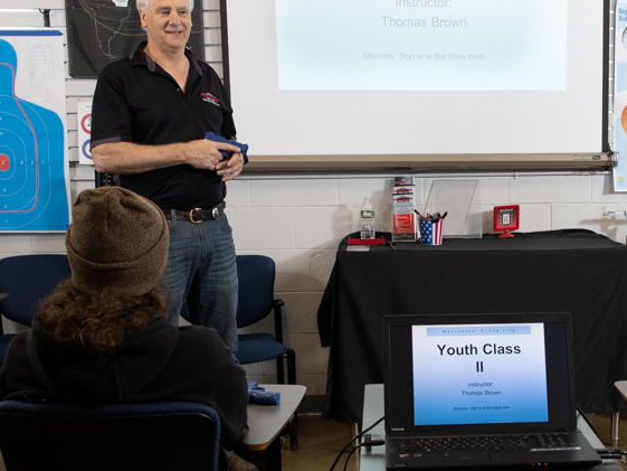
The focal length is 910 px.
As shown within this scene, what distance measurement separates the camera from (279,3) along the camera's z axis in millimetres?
4719

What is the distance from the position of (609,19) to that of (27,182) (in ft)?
9.97

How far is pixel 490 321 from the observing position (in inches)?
70.4

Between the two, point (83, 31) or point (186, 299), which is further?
point (83, 31)

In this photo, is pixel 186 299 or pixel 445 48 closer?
pixel 186 299

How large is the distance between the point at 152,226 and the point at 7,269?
2863 mm

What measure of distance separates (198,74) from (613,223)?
2256 mm

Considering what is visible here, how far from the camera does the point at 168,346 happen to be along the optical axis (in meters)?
1.92

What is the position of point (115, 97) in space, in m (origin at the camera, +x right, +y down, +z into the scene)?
(-0.71, -0.50, 3.66)

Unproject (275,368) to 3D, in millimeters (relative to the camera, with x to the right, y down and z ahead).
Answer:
(-177, 678, 4647)

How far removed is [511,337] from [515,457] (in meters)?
0.27

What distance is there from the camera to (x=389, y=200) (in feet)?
15.6

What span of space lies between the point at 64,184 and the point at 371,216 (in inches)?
60.5

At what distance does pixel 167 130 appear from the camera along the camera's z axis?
3695 millimetres

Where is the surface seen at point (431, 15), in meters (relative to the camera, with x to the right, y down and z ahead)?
(0.61, -1.10, 4.66)

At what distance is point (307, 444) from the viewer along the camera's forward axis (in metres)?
4.22

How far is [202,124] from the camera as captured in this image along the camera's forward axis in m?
3.75

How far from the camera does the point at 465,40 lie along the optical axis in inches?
183

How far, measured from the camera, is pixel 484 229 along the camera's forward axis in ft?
15.5

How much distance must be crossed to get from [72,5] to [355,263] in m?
1.95
